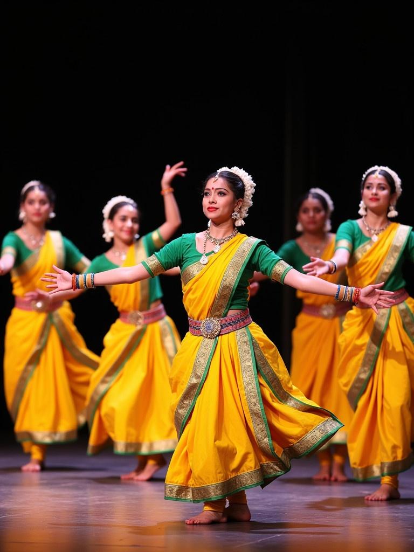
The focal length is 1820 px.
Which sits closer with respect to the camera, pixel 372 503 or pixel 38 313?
pixel 372 503

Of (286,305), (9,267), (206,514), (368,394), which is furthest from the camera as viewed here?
(286,305)

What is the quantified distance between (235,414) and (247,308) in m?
0.50

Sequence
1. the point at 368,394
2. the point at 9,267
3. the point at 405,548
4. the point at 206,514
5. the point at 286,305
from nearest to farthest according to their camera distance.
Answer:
the point at 405,548 < the point at 206,514 < the point at 368,394 < the point at 9,267 < the point at 286,305

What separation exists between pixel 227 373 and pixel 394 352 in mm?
1665

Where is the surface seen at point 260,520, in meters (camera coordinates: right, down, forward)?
(0.20, 0.91, 6.77)

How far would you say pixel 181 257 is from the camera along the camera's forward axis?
7023 mm

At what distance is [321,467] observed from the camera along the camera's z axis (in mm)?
9625

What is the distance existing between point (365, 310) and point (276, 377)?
1.75 meters

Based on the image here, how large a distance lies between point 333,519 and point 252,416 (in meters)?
0.52

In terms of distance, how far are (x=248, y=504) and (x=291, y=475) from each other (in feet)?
7.34

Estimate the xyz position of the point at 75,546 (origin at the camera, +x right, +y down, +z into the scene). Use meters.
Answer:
(-0.41, 0.84, 5.66)

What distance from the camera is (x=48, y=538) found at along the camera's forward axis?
5.91 metres

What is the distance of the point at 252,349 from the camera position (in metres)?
6.75

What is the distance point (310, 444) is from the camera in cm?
664

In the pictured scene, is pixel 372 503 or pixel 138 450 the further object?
pixel 138 450

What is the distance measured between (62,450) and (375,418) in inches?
158

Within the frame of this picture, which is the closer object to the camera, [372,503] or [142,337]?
[372,503]

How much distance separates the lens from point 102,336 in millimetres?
14078

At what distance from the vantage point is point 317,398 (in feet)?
32.2

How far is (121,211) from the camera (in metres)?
9.88

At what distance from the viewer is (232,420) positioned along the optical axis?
6.63 metres

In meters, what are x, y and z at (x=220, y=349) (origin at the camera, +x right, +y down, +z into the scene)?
(0.05, 0.27, 6.78)
